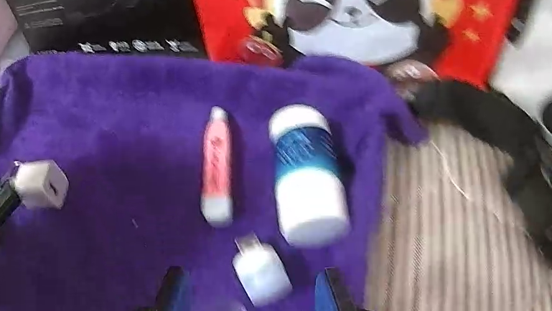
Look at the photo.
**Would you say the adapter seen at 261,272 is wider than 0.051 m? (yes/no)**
No

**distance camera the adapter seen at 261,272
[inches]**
7.3 in

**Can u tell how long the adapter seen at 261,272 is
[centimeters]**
3.9 cm

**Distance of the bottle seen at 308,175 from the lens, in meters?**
0.198 m

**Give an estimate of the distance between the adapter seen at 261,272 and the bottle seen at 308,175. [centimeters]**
5.5 cm

